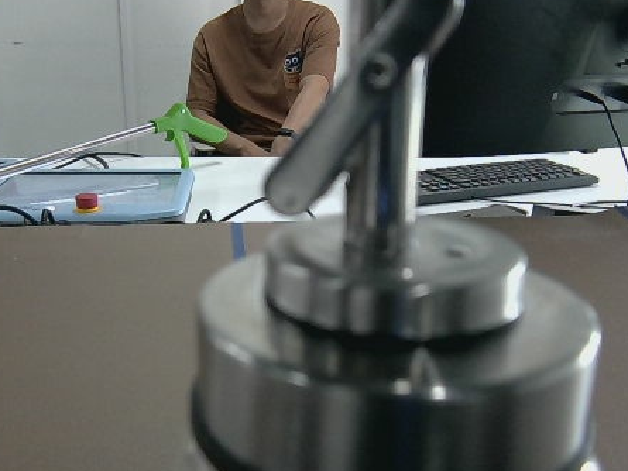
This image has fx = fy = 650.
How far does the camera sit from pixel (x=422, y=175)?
114.7 cm
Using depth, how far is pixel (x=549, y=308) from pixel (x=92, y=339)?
28.0 cm
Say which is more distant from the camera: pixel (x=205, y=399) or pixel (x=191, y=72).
pixel (x=191, y=72)
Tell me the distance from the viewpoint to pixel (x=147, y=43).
234.9 cm
